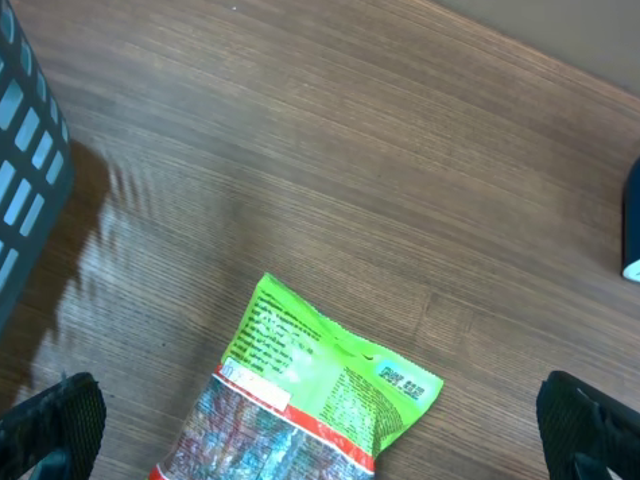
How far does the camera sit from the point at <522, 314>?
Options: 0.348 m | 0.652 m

0.348 m

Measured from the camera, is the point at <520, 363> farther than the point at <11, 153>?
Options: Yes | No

Yes

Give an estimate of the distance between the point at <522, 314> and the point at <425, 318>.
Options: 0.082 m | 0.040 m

0.082 m

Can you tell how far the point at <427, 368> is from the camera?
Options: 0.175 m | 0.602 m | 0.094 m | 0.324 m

0.324 m

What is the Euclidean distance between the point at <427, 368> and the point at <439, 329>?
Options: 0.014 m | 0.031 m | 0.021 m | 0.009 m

0.031 m

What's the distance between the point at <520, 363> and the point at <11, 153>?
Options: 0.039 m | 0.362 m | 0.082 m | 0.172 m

0.362 m

